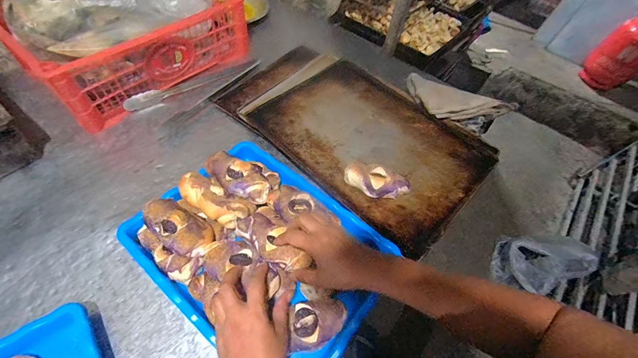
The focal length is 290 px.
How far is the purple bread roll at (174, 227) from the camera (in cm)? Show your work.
Edge pixels: (144, 208), (205, 248)
True span ≈ 11.0 cm
Span in pixels = √((205 − 144)² + (248 − 208)²) = 73 px
Depth = focal length × true span ÷ span in pixels = 290 × 11.0 ÷ 73 = 43.7 cm
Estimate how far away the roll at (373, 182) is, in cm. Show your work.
Edge pixels: (348, 165), (406, 194)
True span ≈ 12.2 cm
Span in pixels = √((406 − 348)² + (194 − 165)²) = 65 px
Depth = focal length × true span ÷ span in pixels = 290 × 12.2 ÷ 65 = 54.4 cm
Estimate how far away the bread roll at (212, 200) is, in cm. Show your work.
Edge pixels: (181, 177), (248, 216)
True span ≈ 12.8 cm
Span in pixels = √((248 − 181)² + (216 − 177)²) = 78 px
Depth = focal length × true span ÷ span in pixels = 290 × 12.8 ÷ 78 = 47.6 cm
